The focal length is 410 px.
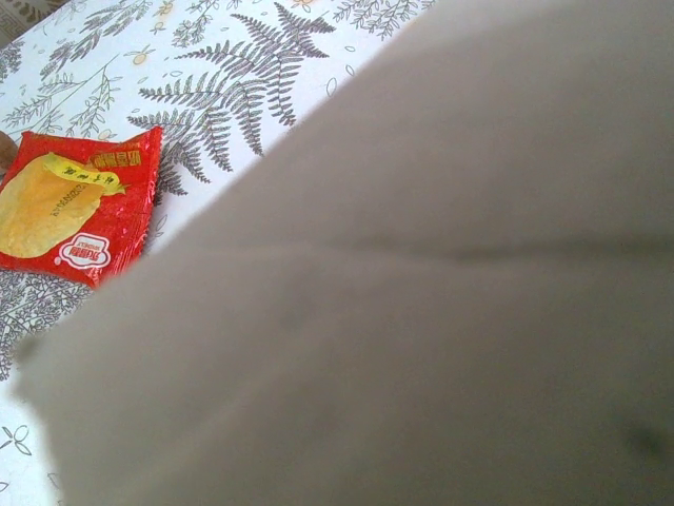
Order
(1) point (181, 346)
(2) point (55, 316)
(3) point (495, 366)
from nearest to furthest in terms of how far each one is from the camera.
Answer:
(3) point (495, 366), (1) point (181, 346), (2) point (55, 316)

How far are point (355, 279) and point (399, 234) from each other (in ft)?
0.091

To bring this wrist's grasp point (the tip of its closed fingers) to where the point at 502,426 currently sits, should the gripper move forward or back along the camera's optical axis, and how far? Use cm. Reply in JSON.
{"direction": "forward", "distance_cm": 4.4}

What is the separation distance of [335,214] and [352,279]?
3.3cm

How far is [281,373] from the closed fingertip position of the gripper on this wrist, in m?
0.068

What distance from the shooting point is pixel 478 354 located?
5.87 inches

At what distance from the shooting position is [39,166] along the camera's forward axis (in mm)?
212

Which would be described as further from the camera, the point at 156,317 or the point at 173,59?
the point at 173,59

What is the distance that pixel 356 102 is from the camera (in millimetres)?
205

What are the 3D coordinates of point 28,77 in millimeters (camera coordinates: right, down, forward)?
(-207, -117, 270)

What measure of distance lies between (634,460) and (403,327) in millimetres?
83

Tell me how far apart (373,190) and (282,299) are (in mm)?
64

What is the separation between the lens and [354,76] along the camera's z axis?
8.28 inches

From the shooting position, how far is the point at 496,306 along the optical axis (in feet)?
0.509

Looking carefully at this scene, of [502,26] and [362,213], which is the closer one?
[362,213]

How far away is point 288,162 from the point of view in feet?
0.653

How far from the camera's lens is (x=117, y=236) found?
0.191m

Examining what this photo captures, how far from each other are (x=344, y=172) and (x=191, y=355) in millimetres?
105

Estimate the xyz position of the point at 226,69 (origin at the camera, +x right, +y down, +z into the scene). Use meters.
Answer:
(-0.065, -0.105, 0.233)

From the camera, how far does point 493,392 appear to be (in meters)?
0.143

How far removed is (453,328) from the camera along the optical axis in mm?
155

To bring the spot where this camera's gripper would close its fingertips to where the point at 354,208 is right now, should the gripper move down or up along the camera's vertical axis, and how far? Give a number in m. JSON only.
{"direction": "up", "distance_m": 0.055}

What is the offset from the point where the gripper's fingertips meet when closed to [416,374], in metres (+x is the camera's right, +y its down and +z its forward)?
(0.026, 0.010, 0.056)

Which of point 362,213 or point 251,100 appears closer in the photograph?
point 362,213

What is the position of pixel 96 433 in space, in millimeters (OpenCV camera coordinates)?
(-99, 73, 164)

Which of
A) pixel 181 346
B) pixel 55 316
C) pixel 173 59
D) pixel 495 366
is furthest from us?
pixel 173 59

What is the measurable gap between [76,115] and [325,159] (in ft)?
0.542
